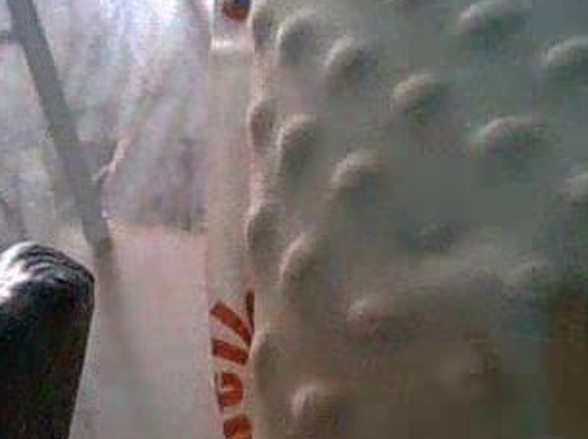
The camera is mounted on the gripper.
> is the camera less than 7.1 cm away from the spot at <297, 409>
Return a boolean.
False
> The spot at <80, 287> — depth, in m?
About 0.095 m.
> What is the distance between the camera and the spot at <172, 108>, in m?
About 0.796 m.
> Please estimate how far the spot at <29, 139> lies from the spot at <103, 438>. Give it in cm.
About 36.1 cm.
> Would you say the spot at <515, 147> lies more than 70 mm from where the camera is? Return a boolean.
True
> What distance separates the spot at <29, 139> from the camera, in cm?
About 82.9 cm.
